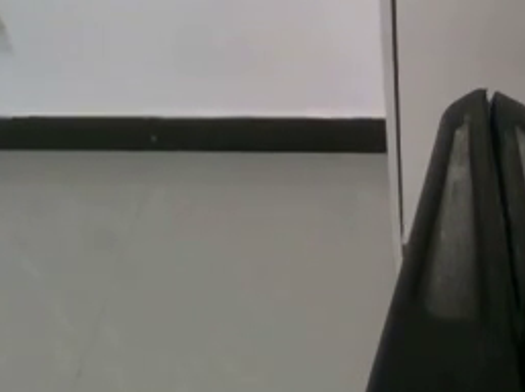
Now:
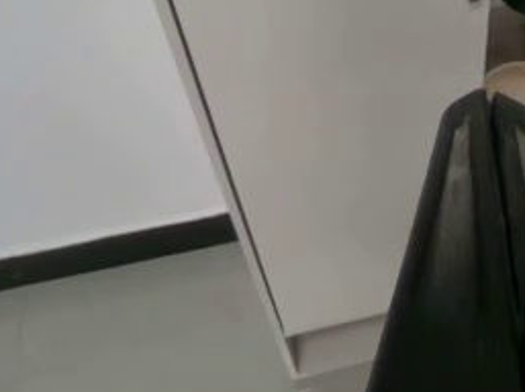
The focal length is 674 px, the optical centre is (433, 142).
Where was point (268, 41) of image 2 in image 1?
out of view
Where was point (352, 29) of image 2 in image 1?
out of view
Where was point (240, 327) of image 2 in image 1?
[354, 236]
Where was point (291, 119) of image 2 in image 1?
out of view
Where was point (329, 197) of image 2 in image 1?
[499, 73]
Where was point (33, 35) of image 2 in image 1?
out of view
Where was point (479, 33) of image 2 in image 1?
out of view
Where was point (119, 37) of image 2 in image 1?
out of view
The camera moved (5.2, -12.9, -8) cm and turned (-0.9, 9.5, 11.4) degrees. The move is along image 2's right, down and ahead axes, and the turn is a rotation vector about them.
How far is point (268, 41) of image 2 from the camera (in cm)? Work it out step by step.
Same point in image 1: out of view, so can't triangulate
Depth by eye ≈ 53.0 cm
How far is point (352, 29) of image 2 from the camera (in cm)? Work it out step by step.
Same point in image 1: out of view, so can't triangulate
Depth by eye ≈ 54.7 cm
